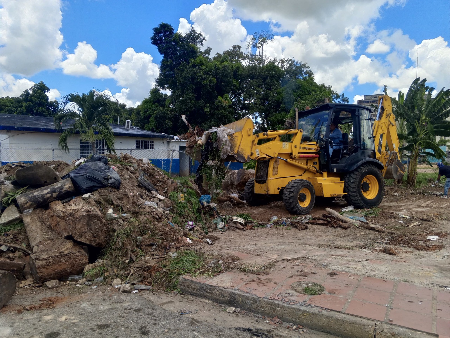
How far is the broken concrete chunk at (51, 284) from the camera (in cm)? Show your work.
Opposite edges: (43, 283), (58, 280)
True span ~ 20.6 cm
Apparent span = sqrt((58 - 43)**2 + (283 - 280)**2) = 15 px
Focal length ~ 320 px
Depth = focal length * true span / apparent span = 320 * 20.6 / 15 = 439.5 cm
